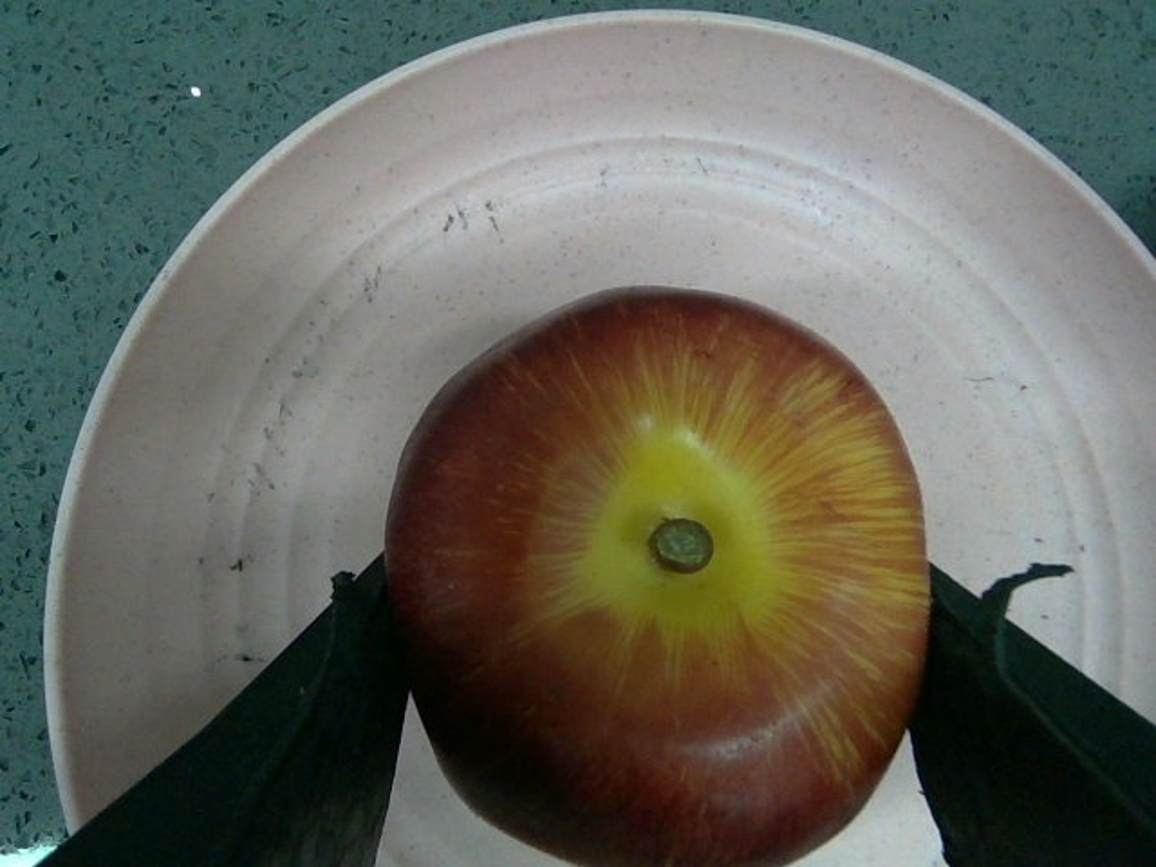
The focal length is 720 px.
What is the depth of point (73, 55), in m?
0.168
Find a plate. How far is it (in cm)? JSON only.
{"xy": [535, 167], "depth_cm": 15.7}
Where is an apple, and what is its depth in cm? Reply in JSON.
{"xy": [656, 555], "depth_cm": 7.8}
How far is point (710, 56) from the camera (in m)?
0.151
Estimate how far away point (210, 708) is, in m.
0.130
